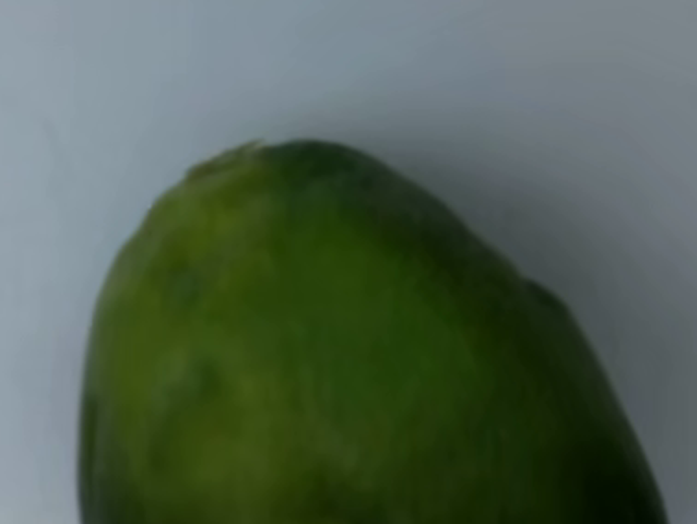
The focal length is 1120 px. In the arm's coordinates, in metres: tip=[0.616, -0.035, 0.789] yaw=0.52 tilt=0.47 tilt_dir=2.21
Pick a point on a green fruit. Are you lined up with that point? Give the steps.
Green fruit: pixel (349, 423)
Spot straight below the gripper: (297, 461)
Error right in the image ≈ 0.006 m
Error up in the image ≈ 0.006 m
Image right, in the arm's axes = (cos(yaw), sin(yaw)) = (cos(0.52), sin(0.52)) = (0.868, 0.497)
Image up, in the arm's axes = (-sin(yaw), cos(yaw)) = (-0.497, 0.868)
Move = error right × image right + error up × image up = 0.006 × (0.868, 0.497) + 0.006 × (-0.497, 0.868) = (0.002, 0.008) m
Goal = tip + move = (0.616, -0.035) + (0.002, 0.008) = (0.618, -0.027) m
Distance to move = √(0.002² + 0.008²) = 0.008 m
Lined up (within 0.02 m)? 0.008 < 0.02, so yes
